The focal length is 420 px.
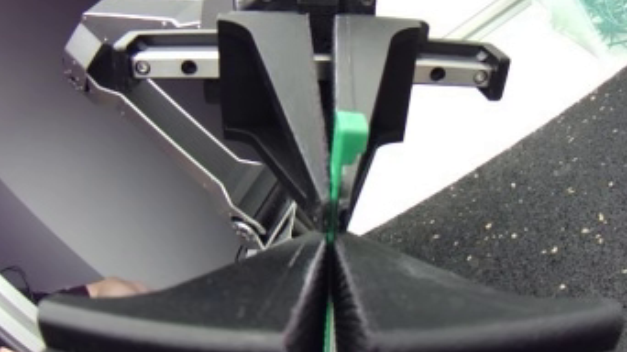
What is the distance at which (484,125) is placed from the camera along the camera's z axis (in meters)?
0.525

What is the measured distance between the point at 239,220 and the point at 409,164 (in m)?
0.283

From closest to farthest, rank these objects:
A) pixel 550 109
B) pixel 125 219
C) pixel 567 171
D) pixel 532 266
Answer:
pixel 532 266 < pixel 567 171 < pixel 550 109 < pixel 125 219

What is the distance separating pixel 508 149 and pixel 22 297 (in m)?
0.489

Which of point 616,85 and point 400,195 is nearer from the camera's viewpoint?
point 616,85

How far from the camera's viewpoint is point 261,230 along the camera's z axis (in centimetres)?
42.0

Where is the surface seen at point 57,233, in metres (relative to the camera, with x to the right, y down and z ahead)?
(-0.880, 0.222, 1.239)

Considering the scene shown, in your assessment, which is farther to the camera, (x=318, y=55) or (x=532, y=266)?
(x=532, y=266)

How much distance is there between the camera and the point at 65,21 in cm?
137.3

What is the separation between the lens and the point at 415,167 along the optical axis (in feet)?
1.900

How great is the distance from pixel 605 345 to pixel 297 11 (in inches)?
5.89

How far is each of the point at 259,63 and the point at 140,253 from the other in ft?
4.935

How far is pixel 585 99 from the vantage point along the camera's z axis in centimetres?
39.6

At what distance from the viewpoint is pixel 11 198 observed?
1.152 metres

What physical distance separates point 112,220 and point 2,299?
131.6 cm

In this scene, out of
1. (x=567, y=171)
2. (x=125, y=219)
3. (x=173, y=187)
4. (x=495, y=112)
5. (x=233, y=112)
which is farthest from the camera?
(x=173, y=187)

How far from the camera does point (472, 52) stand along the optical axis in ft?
0.544

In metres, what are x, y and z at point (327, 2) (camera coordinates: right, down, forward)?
(0.005, -0.066, 0.151)

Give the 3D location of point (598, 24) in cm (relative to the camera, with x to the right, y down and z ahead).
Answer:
(31.6, -15.9, 36.0)

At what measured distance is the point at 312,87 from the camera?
111mm

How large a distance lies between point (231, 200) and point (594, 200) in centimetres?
34.8

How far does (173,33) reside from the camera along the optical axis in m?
0.160
